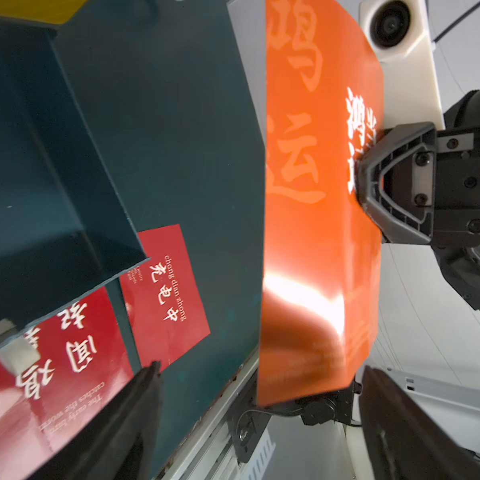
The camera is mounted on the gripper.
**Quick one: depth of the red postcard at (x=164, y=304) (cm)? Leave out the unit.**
29.6

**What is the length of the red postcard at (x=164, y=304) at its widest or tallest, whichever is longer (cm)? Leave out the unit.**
13.6

